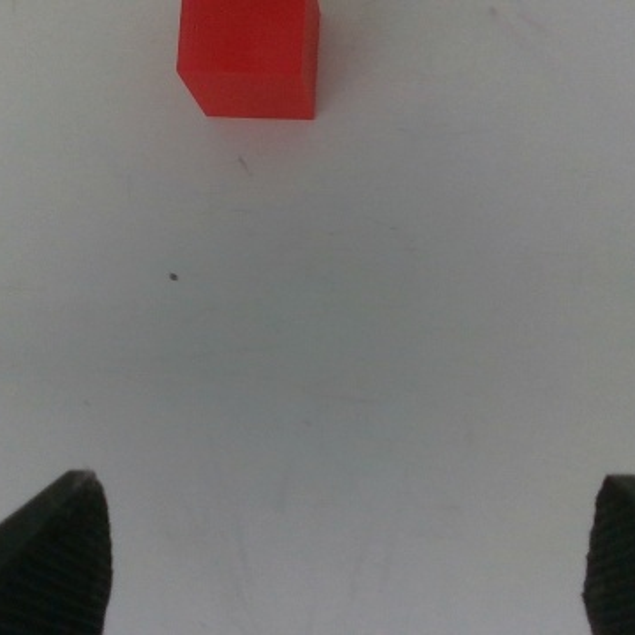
how far is the red cube in front of gripper along the direction its pointing
Answer in inches. Tell me briefly. Approx. 7.8 in.
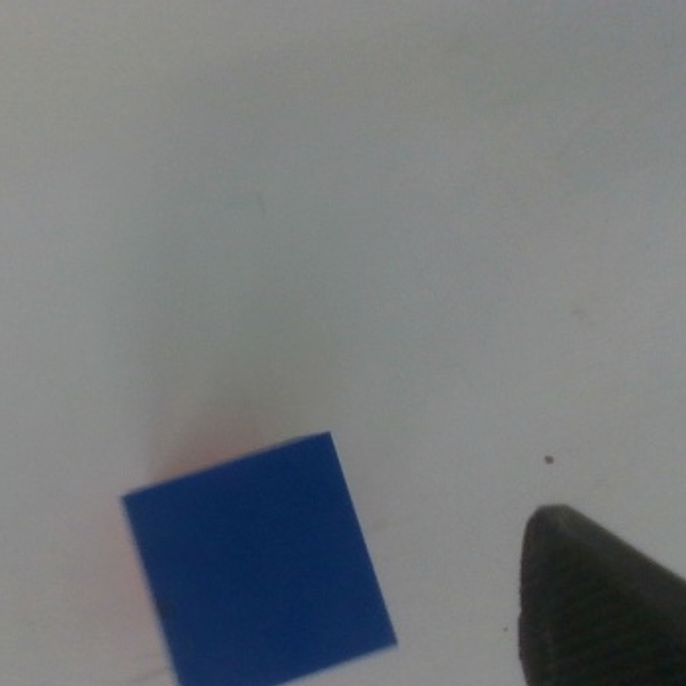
how far is the blue cube near x=260, y=568 in front of gripper along the direction its pointing
Answer in inches. Tell me briefly. Approx. 3.9 in.
